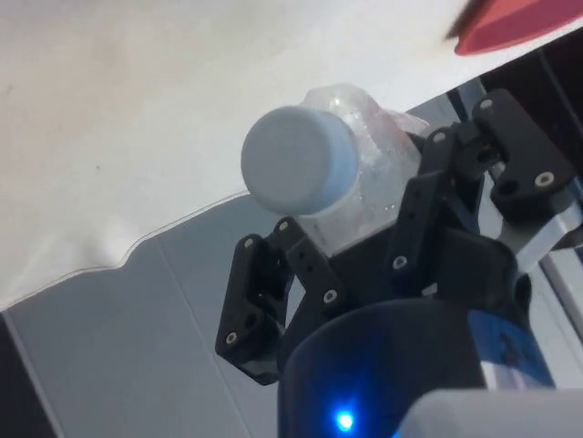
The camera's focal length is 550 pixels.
From the lens, the surface at [440, 59] is about 23.0 inches away.
The distance from the camera to the surface at [1, 305] comes out to 27.6 inches.
By my estimate, the surface at [21, 54] is 9.3 inches from the camera.
Comparing the surface at [25, 272] and the surface at [61, 320], the more distant object is the surface at [61, 320].
The camera sees the surface at [505, 74] at a depth of 58.4 inches.
The surface at [444, 99] lies at roughly 53.5 inches from the camera.
Measured in 3D, the distance from the surface at [505, 74] to the surface at [25, 272] is 51.4 inches.
